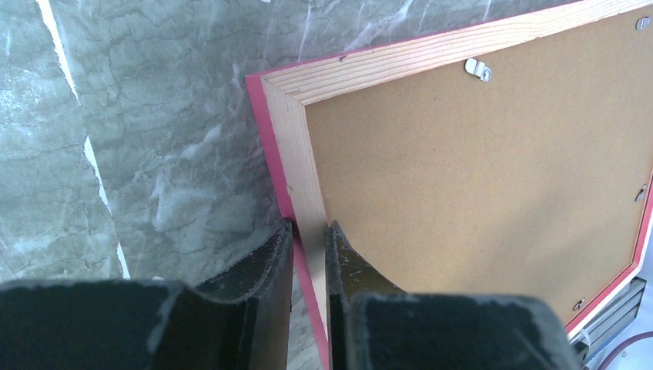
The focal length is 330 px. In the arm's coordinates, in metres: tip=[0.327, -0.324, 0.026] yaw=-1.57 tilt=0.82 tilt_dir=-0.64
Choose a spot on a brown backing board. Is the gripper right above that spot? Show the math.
Brown backing board: at (483, 176)
Where the gripper would land: (310, 225)
Offset right in the picture ≈ 0.129 m
Offset up in the picture ≈ 0.007 m
Picture right, in the arm's axes = (cos(yaw), sin(yaw)) = (cos(-1.57), sin(-1.57)) = (0.001, -1.000)
Picture up, in the arm's axes = (-sin(yaw), cos(yaw)) = (1.000, 0.001)
Move = offset right · picture right + offset up · picture up = 0.129 · (0.001, -1.000) + 0.007 · (1.000, 0.001) = (0.007, -0.129) m
Target = tip + move = (0.327, -0.324) + (0.007, -0.129) = (0.334, -0.453) m
Distance to move = √(0.007² + (-0.129)²) = 0.129 m
Lined up (within 0.02 m)? 0.129 ≥ 0.02, so no
